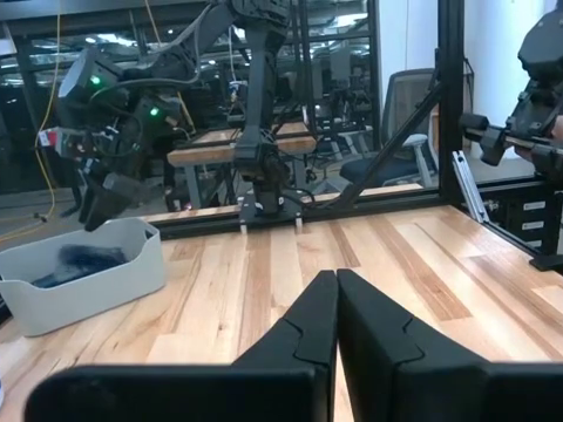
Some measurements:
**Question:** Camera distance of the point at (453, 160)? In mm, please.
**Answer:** roughly 721 mm

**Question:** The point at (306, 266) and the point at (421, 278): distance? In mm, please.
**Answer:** roughly 167 mm

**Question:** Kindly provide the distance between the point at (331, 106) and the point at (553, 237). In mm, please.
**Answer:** roughly 2121 mm

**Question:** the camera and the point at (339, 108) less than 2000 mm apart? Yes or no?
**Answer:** no

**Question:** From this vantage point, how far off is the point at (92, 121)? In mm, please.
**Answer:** roughly 517 mm

